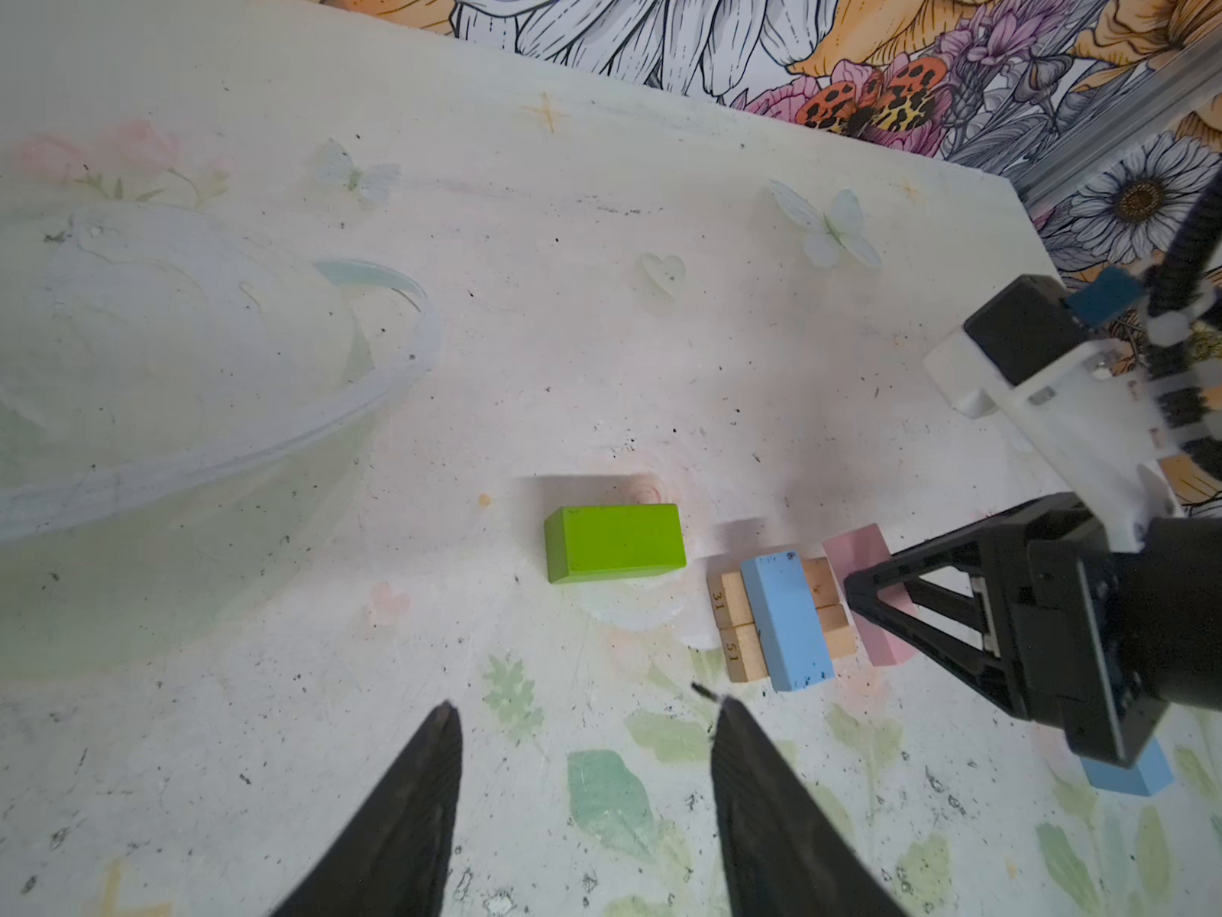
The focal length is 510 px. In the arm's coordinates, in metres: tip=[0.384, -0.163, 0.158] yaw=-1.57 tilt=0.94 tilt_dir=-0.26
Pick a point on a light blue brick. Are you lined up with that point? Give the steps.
Light blue brick: pixel (784, 613)
Where the gripper would land, going straight down: (470, 716)
Offset right in the image ~ 0.146 m
Offset up in the image ~ 0.041 m
Image right, in the arm's axes = (cos(yaw), sin(yaw)) = (cos(-1.57), sin(-1.57)) = (0.001, -1.000)
Image up, in the arm's axes = (-sin(yaw), cos(yaw)) = (1.000, 0.001)
Move = offset right * image right + offset up * image up = 0.146 * (0.001, -1.000) + 0.041 * (1.000, 0.001) = (0.041, -0.146) m
Target = tip + move = (0.384, -0.163) + (0.041, -0.146) = (0.425, -0.309) m
Length of the move = sqrt(0.041**2 + (-0.146)**2) = 0.152 m
Lined up (within 0.02 m)? 0.152 >= 0.02, so no
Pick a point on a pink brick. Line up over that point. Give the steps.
Pink brick: pixel (861, 549)
Where the gripper would land, going straight down: (470, 716)
Offset right in the image ~ 0.183 m
Offset up in the image ~ 0.069 m
Image right, in the arm's axes = (cos(yaw), sin(yaw)) = (cos(-1.57), sin(-1.57)) = (0.001, -1.000)
Image up, in the arm's axes = (-sin(yaw), cos(yaw)) = (1.000, 0.001)
Move = offset right * image right + offset up * image up = 0.183 * (0.001, -1.000) + 0.069 * (1.000, 0.001) = (0.069, -0.183) m
Target = tip + move = (0.384, -0.163) + (0.069, -0.183) = (0.453, -0.346) m
Length of the move = sqrt(0.069**2 + (-0.183)**2) = 0.196 m
Lined up before moving (within 0.02 m)? 0.196 >= 0.02, so no
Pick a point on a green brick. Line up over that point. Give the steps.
Green brick: pixel (606, 542)
Where the gripper would land, going straight down: (470, 716)
Offset right in the image ~ 0.051 m
Offset up in the image ~ 0.066 m
Image right, in the arm's axes = (cos(yaw), sin(yaw)) = (cos(-1.57), sin(-1.57)) = (0.001, -1.000)
Image up, in the arm's axes = (-sin(yaw), cos(yaw)) = (1.000, 0.001)
Move = offset right * image right + offset up * image up = 0.051 * (0.001, -1.000) + 0.066 * (1.000, 0.001) = (0.066, -0.051) m
Target = tip + move = (0.384, -0.163) + (0.066, -0.051) = (0.450, -0.214) m
Length of the move = sqrt(0.066**2 + (-0.051)**2) = 0.083 m
Lined up before moving (within 0.02 m)? 0.083 >= 0.02, so no
